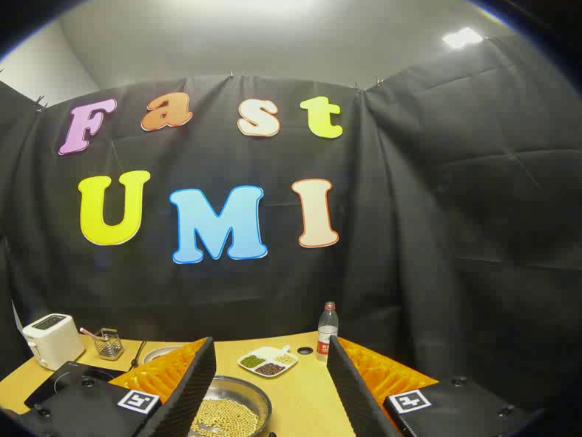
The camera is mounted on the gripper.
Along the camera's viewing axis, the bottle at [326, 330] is 611 mm out.
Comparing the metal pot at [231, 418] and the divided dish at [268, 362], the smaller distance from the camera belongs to the metal pot.
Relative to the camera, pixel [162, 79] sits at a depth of 812 mm.
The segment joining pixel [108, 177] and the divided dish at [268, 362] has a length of 953 mm.
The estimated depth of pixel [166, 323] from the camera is 720 mm.
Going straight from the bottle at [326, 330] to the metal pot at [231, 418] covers 388 mm.
